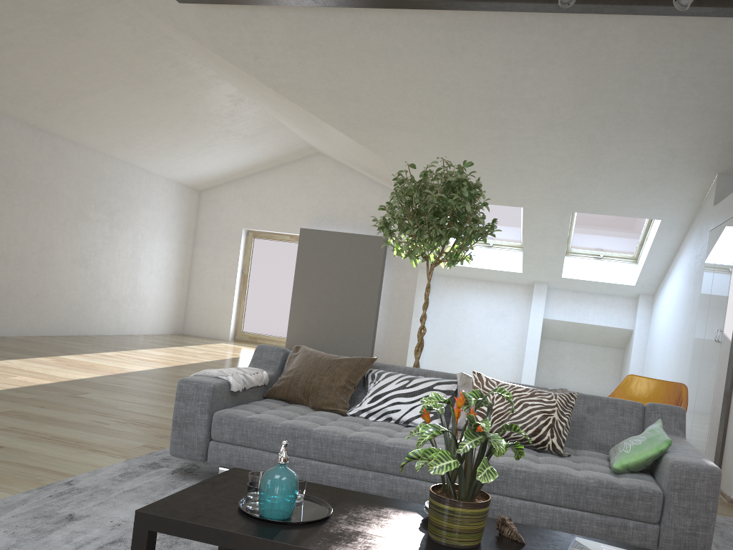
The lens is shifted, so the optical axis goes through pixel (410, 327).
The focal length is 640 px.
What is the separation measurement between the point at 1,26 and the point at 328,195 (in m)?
5.99

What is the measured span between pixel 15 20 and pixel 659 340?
8.24 m

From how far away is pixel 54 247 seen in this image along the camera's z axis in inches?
350

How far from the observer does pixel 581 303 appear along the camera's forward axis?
9868 mm

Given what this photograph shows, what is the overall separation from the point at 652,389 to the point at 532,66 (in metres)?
3.07

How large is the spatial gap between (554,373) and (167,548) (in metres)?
9.03

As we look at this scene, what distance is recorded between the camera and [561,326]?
33.4 feet

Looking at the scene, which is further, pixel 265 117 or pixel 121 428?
pixel 265 117

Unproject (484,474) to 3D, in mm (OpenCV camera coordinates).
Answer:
(215, 424, 1835)

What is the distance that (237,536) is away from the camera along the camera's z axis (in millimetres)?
1802

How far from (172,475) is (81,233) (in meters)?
7.37

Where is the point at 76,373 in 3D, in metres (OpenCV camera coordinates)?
(-3.22, 0.44, 6.13)

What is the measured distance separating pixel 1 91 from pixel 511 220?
21.4ft

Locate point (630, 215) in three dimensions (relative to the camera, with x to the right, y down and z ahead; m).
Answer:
(2.65, -1.35, 7.67)

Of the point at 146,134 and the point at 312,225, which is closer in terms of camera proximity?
the point at 146,134

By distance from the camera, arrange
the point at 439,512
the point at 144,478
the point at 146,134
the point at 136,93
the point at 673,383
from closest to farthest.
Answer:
the point at 439,512 < the point at 144,478 < the point at 673,383 < the point at 136,93 < the point at 146,134

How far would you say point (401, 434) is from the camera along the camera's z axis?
3.12 meters

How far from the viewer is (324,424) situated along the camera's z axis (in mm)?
3173

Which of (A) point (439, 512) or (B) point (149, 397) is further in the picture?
(B) point (149, 397)

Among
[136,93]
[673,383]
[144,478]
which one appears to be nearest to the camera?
[144,478]

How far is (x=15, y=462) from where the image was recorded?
3.19m

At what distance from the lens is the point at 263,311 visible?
39.9 ft

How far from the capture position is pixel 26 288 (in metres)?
8.51
